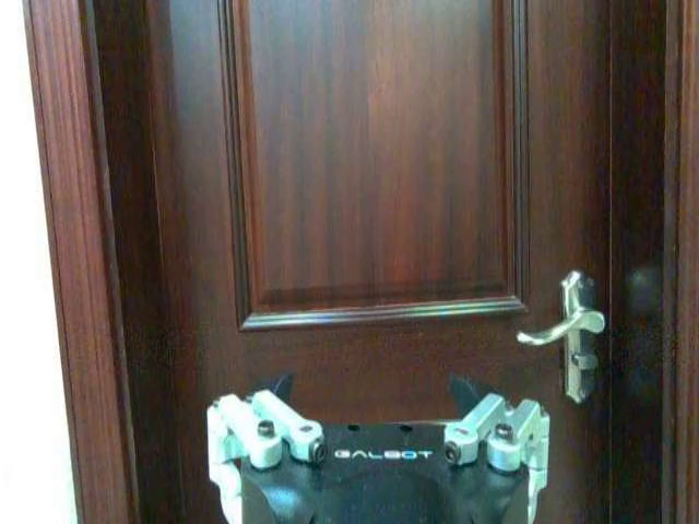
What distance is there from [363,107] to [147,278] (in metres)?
0.367

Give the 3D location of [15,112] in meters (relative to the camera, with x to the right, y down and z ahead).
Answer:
(-0.447, -0.149, 0.465)

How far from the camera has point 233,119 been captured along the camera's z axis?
1.762 feet

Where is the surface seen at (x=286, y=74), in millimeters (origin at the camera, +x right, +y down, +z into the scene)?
(-104, -213, 531)

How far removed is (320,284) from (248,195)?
150mm

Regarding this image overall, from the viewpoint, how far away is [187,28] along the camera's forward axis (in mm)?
530

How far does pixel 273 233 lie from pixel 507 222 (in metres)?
0.350

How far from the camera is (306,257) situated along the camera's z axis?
1.786ft

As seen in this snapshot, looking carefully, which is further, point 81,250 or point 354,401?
point 354,401

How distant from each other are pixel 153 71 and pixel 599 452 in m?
0.793

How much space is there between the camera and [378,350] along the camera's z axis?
540mm

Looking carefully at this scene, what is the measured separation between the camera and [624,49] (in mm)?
467

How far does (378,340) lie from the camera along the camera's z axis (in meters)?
0.540

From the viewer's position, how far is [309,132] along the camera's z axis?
1.753 feet

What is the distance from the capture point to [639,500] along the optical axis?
469 millimetres

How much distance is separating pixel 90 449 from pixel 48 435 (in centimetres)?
7.0

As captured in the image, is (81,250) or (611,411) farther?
(611,411)

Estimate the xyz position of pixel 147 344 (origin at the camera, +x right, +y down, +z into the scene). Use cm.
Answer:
(-29.9, 8.6, 50.6)

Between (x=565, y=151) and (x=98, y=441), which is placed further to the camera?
(x=565, y=151)

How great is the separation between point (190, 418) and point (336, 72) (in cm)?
46.2

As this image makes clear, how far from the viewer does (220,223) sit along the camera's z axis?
54.4 cm
